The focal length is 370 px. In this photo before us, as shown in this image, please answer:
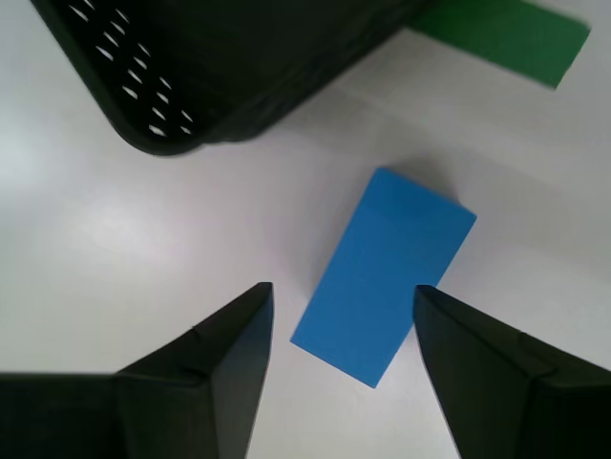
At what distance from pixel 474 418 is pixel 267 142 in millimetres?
145

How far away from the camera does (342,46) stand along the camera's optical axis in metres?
0.123

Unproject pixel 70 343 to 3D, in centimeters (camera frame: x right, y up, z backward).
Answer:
(-15.7, -7.3, -23.7)

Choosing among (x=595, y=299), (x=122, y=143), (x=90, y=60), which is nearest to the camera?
(x=90, y=60)

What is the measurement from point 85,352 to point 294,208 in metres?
0.172

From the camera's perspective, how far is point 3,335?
24.8 cm

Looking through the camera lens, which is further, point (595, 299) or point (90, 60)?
point (595, 299)

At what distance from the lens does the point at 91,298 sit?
0.225 m

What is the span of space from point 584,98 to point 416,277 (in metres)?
0.100

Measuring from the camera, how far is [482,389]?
7.0 cm

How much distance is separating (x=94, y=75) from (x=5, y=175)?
0.136m

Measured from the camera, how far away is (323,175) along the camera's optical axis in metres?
0.178

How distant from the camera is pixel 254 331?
8.1 centimetres

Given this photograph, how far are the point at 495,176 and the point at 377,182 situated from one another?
62 mm

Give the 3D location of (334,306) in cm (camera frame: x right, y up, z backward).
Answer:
(0.9, -3.0, -14.9)

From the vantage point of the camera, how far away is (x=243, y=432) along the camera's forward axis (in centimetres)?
7.7

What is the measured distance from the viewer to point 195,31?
6.90 inches

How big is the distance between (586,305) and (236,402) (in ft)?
0.542

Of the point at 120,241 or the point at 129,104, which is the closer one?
the point at 129,104

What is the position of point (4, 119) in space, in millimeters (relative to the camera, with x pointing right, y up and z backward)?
(-177, 64, -210)

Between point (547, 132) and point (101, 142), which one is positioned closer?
point (547, 132)

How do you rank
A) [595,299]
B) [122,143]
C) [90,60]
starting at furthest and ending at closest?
1. [122,143]
2. [595,299]
3. [90,60]

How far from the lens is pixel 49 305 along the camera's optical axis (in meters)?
0.233
